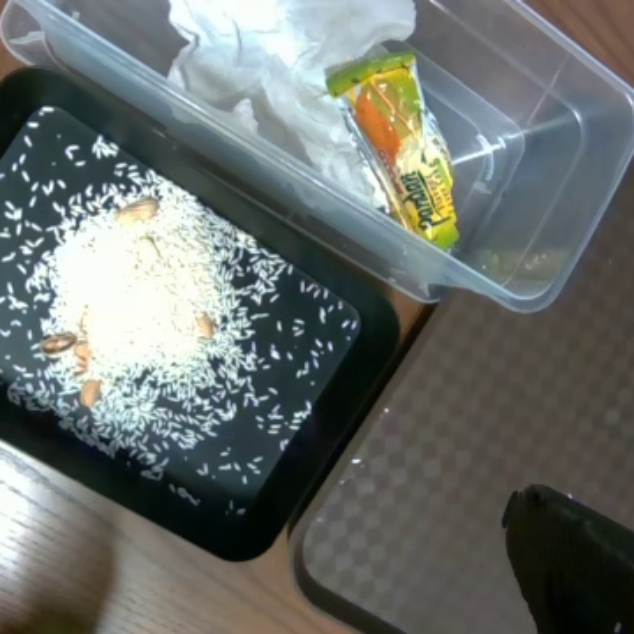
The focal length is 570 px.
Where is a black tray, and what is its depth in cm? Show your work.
Pixel: (231, 534)
Opposite edges: (44, 462), (226, 173)
Size in the image = √((226 - 44)² + (462 - 173)²) = 342 px
Actual size ≈ 21.0 cm
Depth = focal length × actual size / size in the image = 570 × 21.0 / 342 = 35.0 cm
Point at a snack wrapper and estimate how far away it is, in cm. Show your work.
Pixel: (375, 88)
Opposite edges: (372, 167), (443, 141)
Size in the image = √((443 - 372)² + (167 - 141)²) = 76 px
Actual size ≈ 4.7 cm
Depth = focal length × actual size / size in the image = 570 × 4.7 / 76 = 35.2 cm
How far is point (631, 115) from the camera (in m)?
0.296
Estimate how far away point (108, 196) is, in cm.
34.9
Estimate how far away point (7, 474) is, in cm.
35.5
